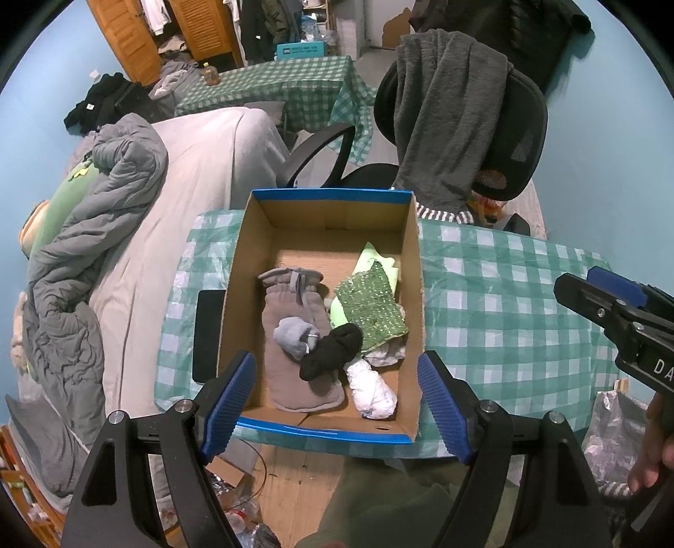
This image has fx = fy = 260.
The bed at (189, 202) or the black office chair: which one is farther away from the camera? -> the bed
To pick up the light grey sock ball, how wide is it across in cm? -> 5.3cm
Which one is more in the foreground, the grey fleece garment or the green sparkly cloth? -> the green sparkly cloth
When you look at this picture and think about how far things are from the camera, which would you say is nearer, the black sock or the green checked table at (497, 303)? -> the black sock
Please report the distance between the lens and the blue-rimmed cardboard box. Report lengths in cm. -> 33.5cm
